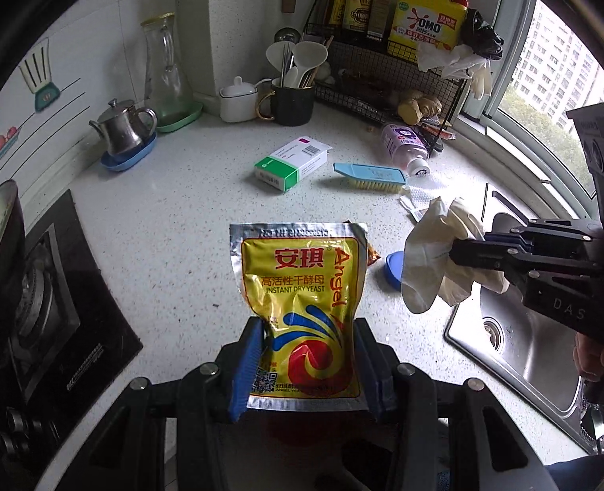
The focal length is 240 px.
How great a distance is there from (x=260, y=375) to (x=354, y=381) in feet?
0.146

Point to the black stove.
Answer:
(63, 294)

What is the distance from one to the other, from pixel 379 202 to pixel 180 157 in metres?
0.341

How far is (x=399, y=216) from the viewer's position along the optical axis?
32.5 cm

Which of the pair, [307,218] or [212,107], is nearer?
[307,218]

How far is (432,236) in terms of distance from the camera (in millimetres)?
149

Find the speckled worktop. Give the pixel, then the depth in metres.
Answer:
(175,239), 0.278 metres

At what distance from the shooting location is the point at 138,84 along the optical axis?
36.6 centimetres

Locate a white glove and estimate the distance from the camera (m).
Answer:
[433,255], 0.148 m

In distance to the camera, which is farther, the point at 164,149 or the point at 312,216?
the point at 164,149

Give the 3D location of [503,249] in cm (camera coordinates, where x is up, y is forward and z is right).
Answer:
(0.0, 10.7, 11.9)

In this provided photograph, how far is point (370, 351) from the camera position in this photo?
82 millimetres

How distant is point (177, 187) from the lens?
329 mm

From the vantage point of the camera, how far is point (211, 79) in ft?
1.326

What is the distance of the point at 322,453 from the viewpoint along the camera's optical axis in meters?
0.161

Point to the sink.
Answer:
(512,350)

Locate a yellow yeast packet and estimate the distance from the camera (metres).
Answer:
[302,310], 0.111 metres

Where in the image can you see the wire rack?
(385,92)

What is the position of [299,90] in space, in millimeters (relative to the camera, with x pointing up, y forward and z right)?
(281, 377, -5)

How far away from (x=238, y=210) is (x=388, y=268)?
7.87 inches

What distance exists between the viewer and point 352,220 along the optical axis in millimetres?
313

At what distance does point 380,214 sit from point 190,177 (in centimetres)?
28.9

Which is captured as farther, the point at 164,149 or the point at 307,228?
the point at 164,149
